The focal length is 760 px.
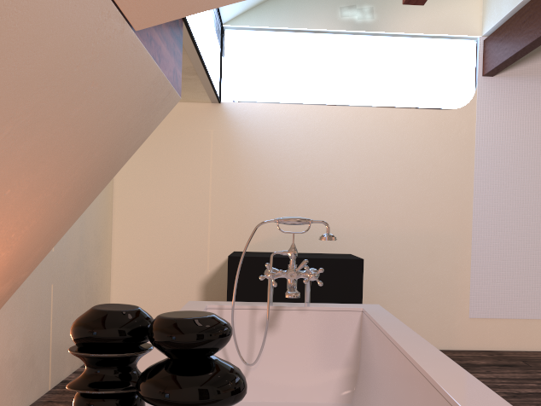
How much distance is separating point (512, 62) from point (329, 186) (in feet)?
5.41

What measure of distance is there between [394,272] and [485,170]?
1.10 meters

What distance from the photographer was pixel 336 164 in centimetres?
596

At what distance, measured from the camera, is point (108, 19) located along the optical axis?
209cm

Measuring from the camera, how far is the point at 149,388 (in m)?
1.04

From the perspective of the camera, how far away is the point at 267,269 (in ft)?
9.42

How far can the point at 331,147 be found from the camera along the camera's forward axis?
596 cm

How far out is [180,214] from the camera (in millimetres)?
5947

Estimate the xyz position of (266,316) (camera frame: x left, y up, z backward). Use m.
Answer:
(0.01, -0.46, -3.02)

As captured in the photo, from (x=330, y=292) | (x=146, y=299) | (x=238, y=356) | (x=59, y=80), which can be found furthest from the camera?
(x=146, y=299)

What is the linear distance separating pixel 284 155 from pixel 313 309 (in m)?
3.04

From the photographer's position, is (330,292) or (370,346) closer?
(370,346)

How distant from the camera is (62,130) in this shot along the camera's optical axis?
2.43 meters

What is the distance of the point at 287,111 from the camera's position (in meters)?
5.98

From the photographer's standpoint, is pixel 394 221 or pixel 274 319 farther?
pixel 394 221

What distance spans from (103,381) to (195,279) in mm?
4859

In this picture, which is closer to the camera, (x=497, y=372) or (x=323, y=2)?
(x=497, y=372)

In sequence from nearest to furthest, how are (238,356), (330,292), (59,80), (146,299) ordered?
(59,80) < (238,356) < (330,292) < (146,299)

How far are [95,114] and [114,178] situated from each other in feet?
11.2

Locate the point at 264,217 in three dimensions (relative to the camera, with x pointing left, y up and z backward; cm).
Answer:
(5, -12, -594)

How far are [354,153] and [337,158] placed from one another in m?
0.14

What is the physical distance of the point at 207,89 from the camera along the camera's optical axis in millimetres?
5359

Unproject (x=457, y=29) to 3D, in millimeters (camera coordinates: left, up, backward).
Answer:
(-1498, 1387, -6022)
